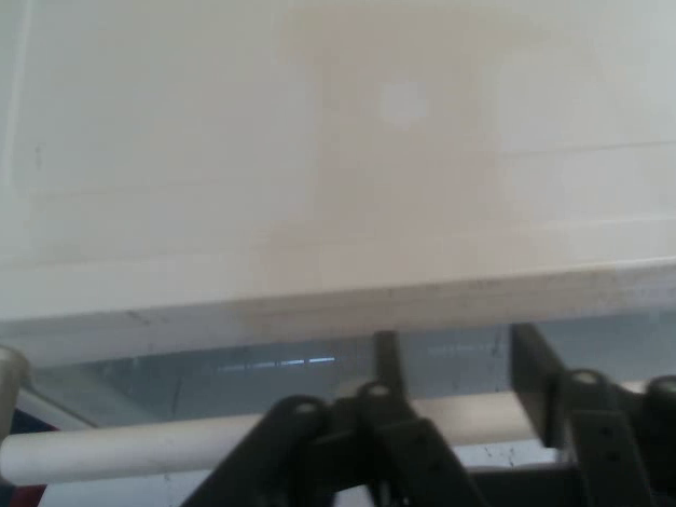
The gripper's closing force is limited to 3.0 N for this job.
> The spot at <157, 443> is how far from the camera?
Depth: 23.2cm.
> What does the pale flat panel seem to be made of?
Off-white plastic
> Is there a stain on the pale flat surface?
Yes, there is a brownish stain on the pale surface.
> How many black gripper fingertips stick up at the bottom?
There are two black gripper fingertips sticking up.
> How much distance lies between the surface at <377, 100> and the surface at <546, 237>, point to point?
I get 9.0cm.
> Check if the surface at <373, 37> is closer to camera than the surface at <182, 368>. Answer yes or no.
yes
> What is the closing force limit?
The closing force limit is 3.0 N.
